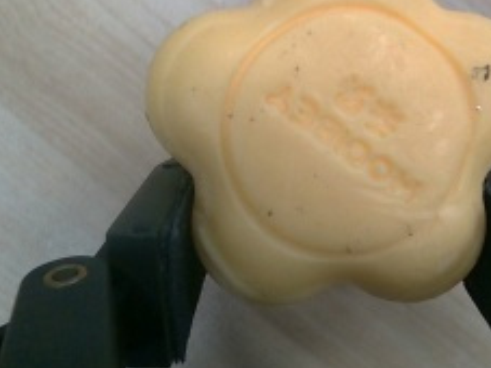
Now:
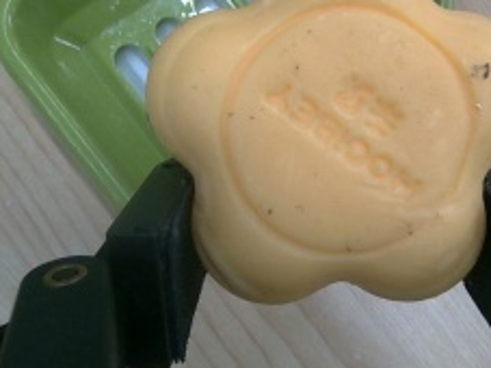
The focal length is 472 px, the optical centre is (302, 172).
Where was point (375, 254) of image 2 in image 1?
moved
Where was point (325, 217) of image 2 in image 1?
moved
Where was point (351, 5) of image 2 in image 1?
moved
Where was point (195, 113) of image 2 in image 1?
moved
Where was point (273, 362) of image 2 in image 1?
out of view
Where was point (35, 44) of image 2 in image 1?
out of view
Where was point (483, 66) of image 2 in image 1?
moved
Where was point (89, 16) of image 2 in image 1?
out of view
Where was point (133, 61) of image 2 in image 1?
out of view
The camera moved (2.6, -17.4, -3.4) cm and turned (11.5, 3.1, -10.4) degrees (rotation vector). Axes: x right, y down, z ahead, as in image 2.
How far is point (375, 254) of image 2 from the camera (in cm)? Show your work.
In image 1: it moved, so can't triangulate
Estimated depth ≈ 6.9 cm
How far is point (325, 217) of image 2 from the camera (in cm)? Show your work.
In image 1: it moved, so can't triangulate
Estimated depth ≈ 6.8 cm
